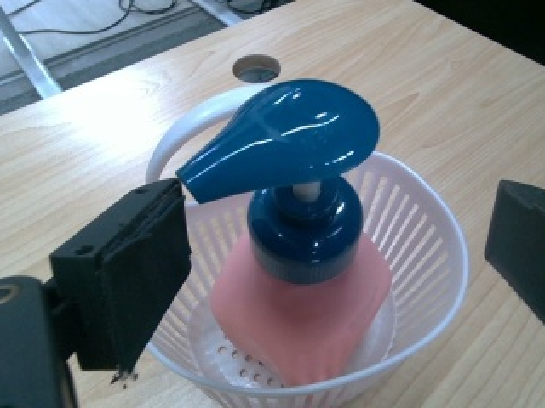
(1) If a background remover erased everything farther away than the nearer of the glossy blue pump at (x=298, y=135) and the pink pump bottle at (x=300, y=289), would the glossy blue pump be erased?
Solution: No.
(2) In a depth map coloured red for near and blue for far, would the glossy blue pump be redder than the pink pump bottle at (x=300, y=289)?
Solution: Yes.
(3) Rotate this image 180 degrees: would the pink pump bottle at (x=300, y=289) then appear lower than the glossy blue pump?
Solution: No.
